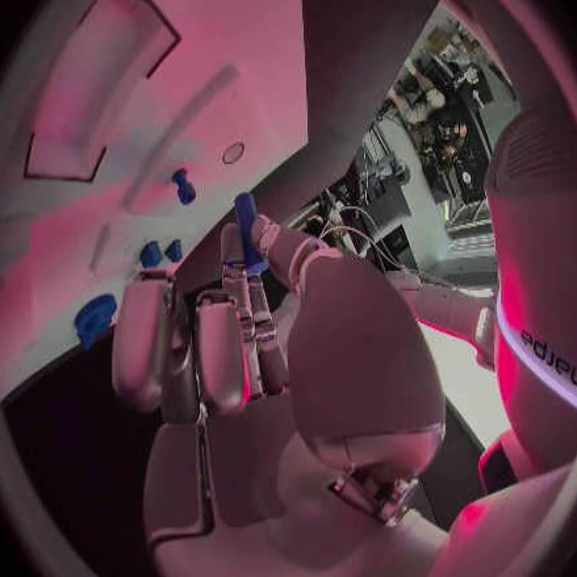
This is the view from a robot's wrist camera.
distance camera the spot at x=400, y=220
It's 52.1 in away.
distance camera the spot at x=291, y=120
It's 6.0 in away.
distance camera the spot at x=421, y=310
It's 14.1 in away.
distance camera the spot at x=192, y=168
It's 4.7 in away.
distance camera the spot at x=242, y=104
It's 3.9 in away.
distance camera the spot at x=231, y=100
It's 3.6 in away.
